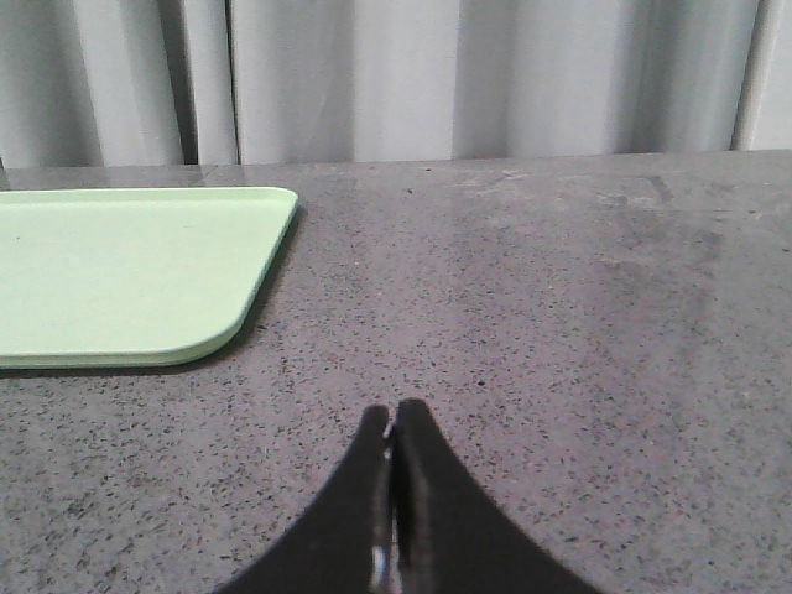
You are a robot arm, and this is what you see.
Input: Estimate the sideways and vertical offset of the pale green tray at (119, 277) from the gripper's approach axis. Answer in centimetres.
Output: left 18, down 6
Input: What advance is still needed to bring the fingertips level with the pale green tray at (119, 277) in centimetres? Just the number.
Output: 27
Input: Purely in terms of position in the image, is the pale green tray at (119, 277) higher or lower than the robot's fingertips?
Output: higher
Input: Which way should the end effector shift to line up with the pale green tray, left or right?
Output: left
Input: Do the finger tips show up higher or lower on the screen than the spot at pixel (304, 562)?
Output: higher
